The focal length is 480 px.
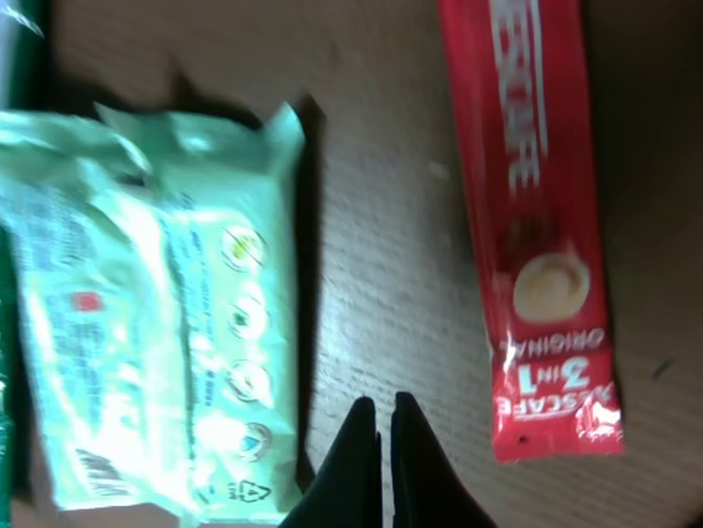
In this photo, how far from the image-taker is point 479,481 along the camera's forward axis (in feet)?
0.472

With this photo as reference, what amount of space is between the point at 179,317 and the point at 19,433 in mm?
101

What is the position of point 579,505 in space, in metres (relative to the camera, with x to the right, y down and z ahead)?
(0.069, 0.072, 0.139)

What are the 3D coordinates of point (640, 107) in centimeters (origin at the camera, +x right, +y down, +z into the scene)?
(6.7, -3.6, 10.5)

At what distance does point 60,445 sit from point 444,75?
149mm

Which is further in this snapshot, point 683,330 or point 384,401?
point 384,401

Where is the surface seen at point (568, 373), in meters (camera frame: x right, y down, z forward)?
(0.057, 0.028, 0.121)

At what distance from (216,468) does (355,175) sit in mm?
94

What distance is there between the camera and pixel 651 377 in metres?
0.123

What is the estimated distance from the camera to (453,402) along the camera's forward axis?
0.138 m

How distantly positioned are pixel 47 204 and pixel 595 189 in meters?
0.132

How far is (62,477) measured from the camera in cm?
15.0

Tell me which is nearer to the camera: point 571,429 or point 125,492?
point 571,429

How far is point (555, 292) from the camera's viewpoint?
11.3cm

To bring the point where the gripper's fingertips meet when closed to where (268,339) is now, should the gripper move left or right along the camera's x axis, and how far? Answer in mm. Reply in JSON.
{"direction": "left", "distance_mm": 26}

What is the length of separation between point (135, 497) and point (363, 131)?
13.2cm

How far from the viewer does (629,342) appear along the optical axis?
0.399 ft

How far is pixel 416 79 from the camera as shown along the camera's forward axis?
4.51 inches

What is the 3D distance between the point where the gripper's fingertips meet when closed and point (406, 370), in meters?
0.045

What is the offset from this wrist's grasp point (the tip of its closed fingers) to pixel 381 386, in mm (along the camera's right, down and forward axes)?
(5, 2, 47)

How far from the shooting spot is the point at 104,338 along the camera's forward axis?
0.417 ft

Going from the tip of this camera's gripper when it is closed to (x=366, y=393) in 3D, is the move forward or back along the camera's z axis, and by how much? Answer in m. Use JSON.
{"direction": "forward", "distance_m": 0.048}

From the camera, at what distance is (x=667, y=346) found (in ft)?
0.393

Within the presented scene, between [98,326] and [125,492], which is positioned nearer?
[98,326]

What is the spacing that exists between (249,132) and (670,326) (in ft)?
0.388
